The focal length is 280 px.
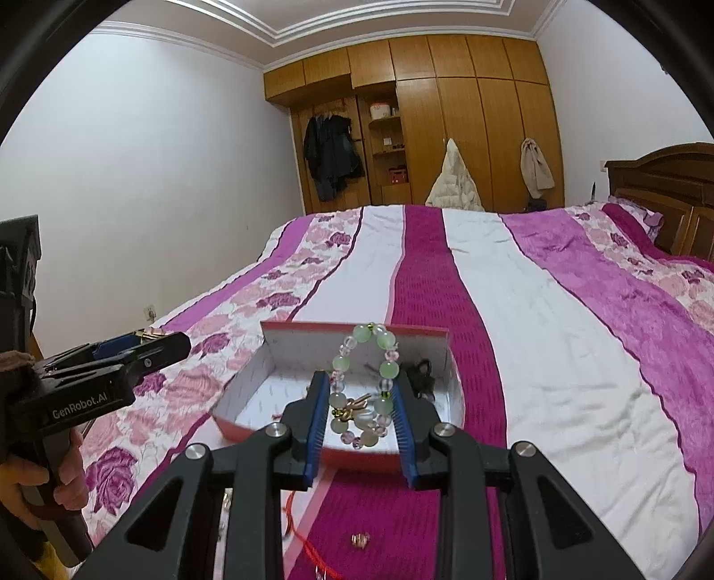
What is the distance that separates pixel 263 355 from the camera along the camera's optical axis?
0.397 meters

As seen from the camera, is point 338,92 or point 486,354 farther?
point 338,92

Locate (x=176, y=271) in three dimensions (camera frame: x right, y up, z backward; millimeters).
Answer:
(-1256, 269, -1590)

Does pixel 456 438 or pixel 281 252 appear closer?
pixel 456 438

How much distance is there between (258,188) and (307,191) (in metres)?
0.899

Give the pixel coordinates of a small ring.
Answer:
(360, 540)

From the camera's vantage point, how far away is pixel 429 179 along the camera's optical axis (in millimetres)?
2293

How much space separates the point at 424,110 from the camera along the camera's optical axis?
1987 millimetres

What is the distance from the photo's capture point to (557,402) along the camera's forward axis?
26.4cm

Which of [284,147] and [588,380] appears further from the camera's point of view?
[284,147]

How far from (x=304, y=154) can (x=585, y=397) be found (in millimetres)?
3426

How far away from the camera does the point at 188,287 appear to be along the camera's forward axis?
5.595ft

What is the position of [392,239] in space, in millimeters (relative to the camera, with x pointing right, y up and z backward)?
(142, 283, -1080)

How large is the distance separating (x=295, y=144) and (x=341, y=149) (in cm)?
69.4

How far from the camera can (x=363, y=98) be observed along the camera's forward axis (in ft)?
7.865

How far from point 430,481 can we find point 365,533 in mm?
191

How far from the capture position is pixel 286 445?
0.073 meters

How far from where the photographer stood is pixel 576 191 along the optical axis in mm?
1689
